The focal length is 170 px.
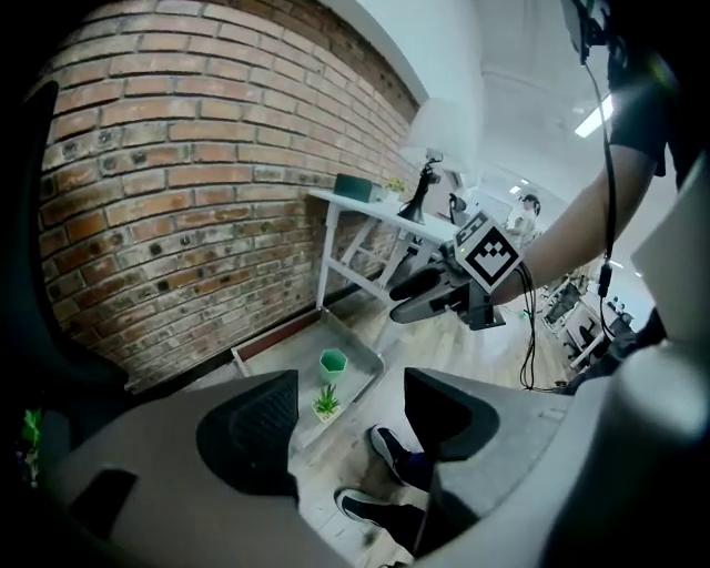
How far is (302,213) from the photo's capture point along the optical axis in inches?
25.21

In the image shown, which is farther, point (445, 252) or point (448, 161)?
point (448, 161)

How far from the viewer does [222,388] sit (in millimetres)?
51

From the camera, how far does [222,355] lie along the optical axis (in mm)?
624

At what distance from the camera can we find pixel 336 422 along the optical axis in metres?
0.61

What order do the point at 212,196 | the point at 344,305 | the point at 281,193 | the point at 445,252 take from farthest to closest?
the point at 344,305, the point at 281,193, the point at 212,196, the point at 445,252

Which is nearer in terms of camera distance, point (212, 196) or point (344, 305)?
point (212, 196)

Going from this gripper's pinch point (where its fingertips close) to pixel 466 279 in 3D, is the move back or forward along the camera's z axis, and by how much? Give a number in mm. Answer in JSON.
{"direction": "forward", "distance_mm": 79}

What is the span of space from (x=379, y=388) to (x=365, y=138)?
1.26 meters

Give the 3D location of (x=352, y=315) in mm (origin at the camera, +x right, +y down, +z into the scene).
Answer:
(-21, 210, 1173)

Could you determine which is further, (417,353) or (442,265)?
(417,353)

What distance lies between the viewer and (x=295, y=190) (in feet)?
1.83

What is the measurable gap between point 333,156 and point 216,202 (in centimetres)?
47.9

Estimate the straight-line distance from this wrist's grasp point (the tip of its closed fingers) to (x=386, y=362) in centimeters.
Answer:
93.5

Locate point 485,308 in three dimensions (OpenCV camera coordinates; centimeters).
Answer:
(18.0, 3.2, 19.9)

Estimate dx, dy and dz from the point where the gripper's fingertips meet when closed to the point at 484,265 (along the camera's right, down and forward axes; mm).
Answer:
(143, -77, 59)

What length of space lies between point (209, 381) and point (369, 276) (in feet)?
4.56

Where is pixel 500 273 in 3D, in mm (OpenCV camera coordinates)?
(175, -15, 166)

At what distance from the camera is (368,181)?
0.55m

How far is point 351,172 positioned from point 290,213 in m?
0.37

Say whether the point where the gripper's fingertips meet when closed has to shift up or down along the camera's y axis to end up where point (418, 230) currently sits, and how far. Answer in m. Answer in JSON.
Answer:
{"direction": "up", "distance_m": 0.195}

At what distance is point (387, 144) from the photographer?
2.592 ft

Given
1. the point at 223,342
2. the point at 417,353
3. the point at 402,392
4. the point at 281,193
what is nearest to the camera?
the point at 281,193

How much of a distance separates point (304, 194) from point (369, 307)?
92.6cm

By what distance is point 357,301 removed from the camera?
131.9 centimetres

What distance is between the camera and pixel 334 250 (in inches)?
37.05

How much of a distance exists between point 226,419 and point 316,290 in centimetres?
98.5
